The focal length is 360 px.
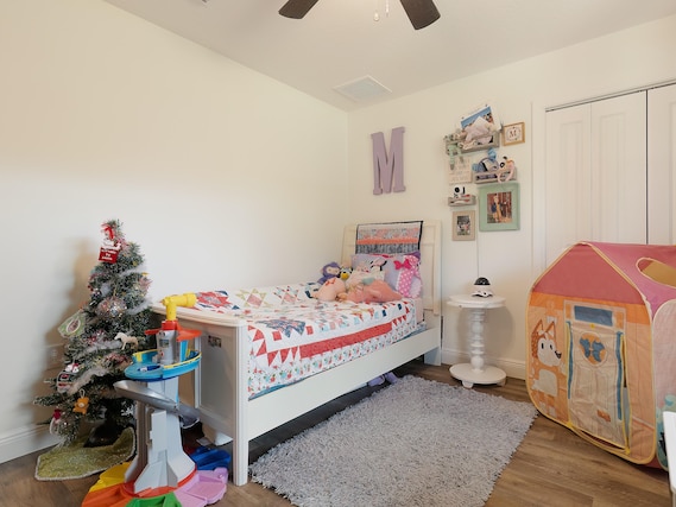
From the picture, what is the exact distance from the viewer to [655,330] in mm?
1573

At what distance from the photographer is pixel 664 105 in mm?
2259

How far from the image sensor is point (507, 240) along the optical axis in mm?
2892

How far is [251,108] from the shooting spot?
3.04m

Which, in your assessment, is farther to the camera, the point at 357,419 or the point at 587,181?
the point at 587,181

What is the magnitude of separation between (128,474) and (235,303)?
1253 millimetres

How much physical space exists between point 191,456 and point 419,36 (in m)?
2.91

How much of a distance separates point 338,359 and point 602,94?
2.59m

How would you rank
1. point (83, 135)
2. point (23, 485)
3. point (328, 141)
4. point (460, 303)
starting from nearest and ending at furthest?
point (23, 485) < point (83, 135) < point (460, 303) < point (328, 141)

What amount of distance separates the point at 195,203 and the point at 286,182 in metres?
0.92

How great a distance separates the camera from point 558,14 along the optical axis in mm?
2240

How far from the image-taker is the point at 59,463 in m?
1.82

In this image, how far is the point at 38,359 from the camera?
2.01 m

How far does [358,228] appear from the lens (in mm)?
3752

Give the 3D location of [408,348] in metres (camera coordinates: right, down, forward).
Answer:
(0.55, 0.74, 2.79)

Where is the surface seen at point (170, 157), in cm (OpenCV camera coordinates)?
(-115, -66, 254)

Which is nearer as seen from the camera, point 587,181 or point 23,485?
point 23,485

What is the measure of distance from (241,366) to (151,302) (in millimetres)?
794

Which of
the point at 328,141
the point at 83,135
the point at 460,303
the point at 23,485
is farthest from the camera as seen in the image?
the point at 328,141

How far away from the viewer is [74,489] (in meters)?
1.63

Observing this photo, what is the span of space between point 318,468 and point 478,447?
819 mm

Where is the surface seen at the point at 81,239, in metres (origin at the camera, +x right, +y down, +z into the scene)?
(-1.47, -0.08, 2.15)
